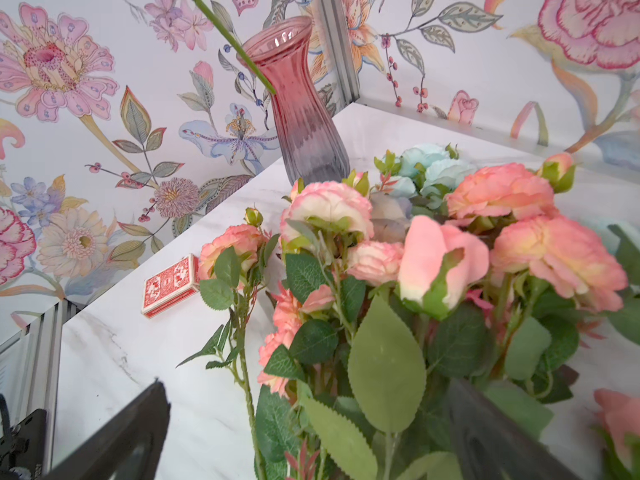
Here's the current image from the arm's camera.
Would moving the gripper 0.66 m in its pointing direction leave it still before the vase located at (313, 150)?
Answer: no
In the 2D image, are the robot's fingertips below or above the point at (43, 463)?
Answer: above
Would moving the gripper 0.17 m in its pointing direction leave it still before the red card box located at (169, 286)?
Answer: yes
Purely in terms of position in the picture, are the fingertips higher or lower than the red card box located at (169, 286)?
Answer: lower
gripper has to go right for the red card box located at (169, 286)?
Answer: no
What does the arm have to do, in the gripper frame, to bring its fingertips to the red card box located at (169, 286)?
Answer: 0.213 m to the left, then 0.165 m down, then 0.299 m forward
